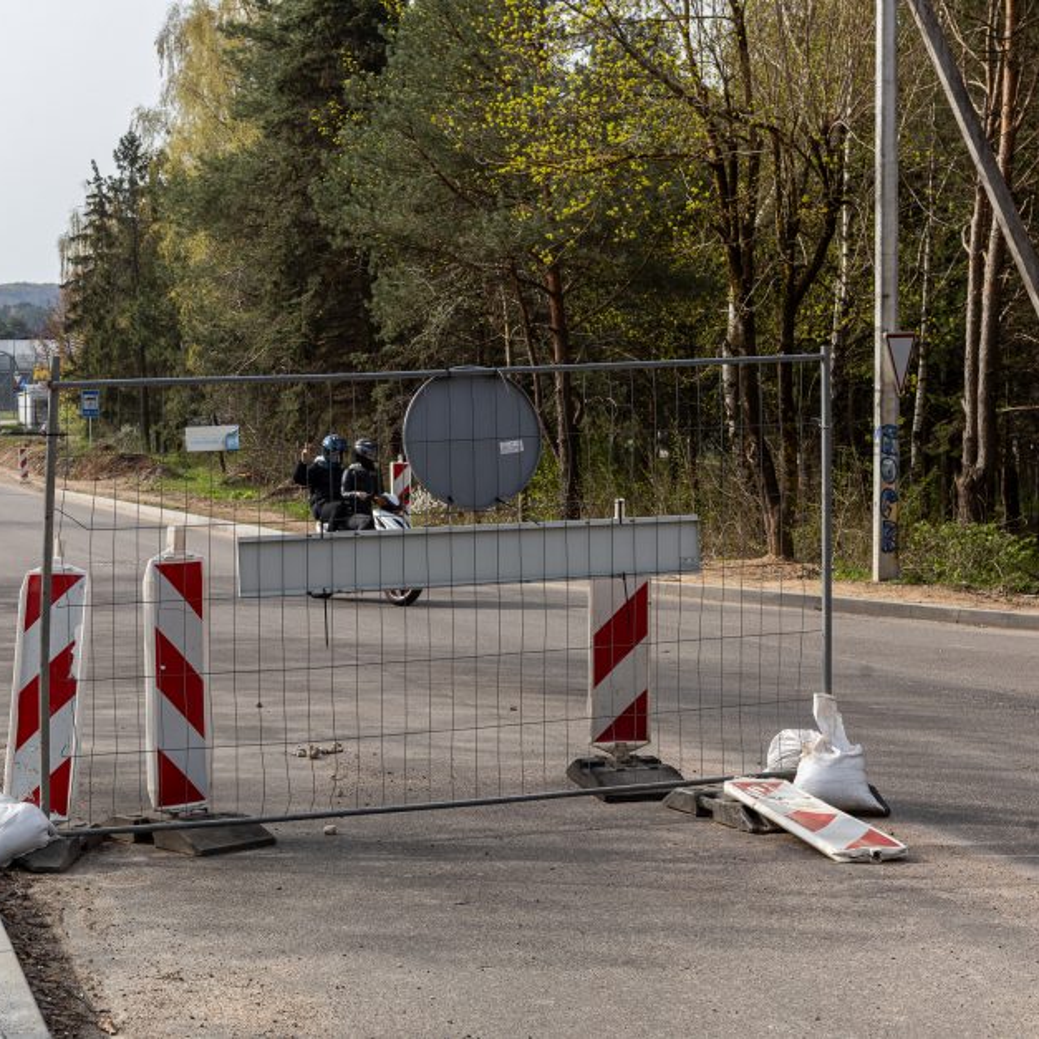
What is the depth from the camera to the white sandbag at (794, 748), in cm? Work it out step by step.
Edge pixels: (802, 728), (769, 773)
True span across the line of sight: about 26.4 cm
Span in the image = sqrt((802 - 769)^2 + (773 - 728)^2) = 56 px
Focal length: about 1650 px
Distance from the camera = focal length * true span / span in the image = 1650 * 26.4 / 56 = 777.9 cm
